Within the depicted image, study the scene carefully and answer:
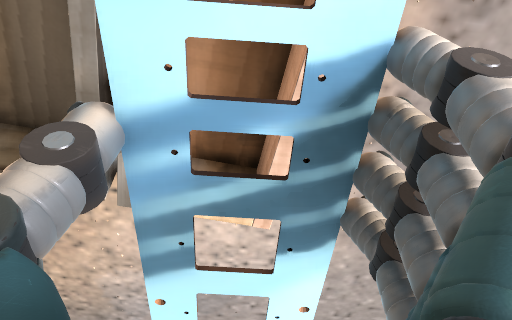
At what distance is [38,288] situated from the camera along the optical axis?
0.084 metres

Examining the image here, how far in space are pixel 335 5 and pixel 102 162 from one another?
81mm

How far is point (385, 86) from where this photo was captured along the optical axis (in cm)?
36.5

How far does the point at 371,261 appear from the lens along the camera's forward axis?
0.153m

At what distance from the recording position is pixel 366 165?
14.4 centimetres

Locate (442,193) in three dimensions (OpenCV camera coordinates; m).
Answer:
(0.046, 0.008, 0.103)

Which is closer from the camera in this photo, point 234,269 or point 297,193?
point 297,193

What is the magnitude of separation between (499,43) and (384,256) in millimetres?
279

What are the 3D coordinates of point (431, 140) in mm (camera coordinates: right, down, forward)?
(48, -5, 114)

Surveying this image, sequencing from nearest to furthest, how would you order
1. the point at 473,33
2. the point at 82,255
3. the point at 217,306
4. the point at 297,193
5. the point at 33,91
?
the point at 297,193 → the point at 33,91 → the point at 473,33 → the point at 82,255 → the point at 217,306

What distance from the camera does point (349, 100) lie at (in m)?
0.129

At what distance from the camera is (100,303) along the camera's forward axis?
1.944 ft

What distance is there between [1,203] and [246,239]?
16.27 inches

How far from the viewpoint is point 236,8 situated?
11.2cm

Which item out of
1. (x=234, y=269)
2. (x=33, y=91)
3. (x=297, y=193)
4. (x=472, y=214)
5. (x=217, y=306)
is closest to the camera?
(x=472, y=214)

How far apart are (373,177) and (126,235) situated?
41.5 centimetres

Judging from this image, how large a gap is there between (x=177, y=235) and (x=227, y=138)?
7.8cm

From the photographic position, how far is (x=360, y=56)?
0.393 feet

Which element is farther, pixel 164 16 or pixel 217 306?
pixel 217 306

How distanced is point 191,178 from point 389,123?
71 millimetres

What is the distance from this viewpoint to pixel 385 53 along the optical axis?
119 mm

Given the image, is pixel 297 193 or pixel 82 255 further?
pixel 82 255

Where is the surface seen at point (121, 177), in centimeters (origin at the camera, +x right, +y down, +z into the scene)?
(-6.6, 0.9, 20.6)
